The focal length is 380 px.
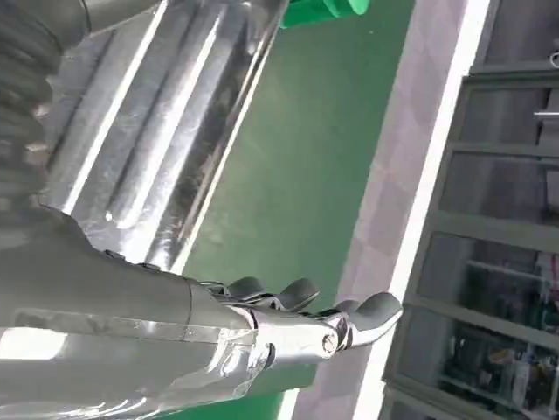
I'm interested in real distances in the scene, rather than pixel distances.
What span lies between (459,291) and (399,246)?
52.9 cm

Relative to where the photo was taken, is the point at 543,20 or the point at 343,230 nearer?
the point at 343,230

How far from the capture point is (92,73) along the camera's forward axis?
245 millimetres

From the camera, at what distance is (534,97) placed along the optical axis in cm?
246.2

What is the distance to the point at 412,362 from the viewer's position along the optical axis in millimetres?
2552

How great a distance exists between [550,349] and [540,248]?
599 mm

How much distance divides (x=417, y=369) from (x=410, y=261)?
2.495ft

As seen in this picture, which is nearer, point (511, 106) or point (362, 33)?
point (362, 33)

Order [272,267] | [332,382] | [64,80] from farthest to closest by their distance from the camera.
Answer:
1. [332,382]
2. [272,267]
3. [64,80]

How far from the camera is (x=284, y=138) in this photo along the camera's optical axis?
19.55 inches

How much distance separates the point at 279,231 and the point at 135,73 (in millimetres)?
301

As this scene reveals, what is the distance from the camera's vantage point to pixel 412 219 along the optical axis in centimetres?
254.6

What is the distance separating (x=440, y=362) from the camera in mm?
2475

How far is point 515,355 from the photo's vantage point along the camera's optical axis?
2225 millimetres

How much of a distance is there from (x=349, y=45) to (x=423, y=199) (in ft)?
7.150

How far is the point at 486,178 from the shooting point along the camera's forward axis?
2570mm

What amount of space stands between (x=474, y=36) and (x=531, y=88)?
58.4 centimetres

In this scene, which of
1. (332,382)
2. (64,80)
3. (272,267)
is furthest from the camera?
(332,382)

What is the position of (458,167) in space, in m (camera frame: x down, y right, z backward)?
(-0.310, 1.306, -2.682)

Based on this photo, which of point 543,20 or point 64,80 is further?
point 543,20

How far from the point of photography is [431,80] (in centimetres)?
247.7

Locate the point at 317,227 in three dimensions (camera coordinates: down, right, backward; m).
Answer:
(0.028, 0.060, -0.591)

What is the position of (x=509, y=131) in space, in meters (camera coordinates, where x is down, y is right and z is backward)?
(-0.547, 1.606, -2.530)
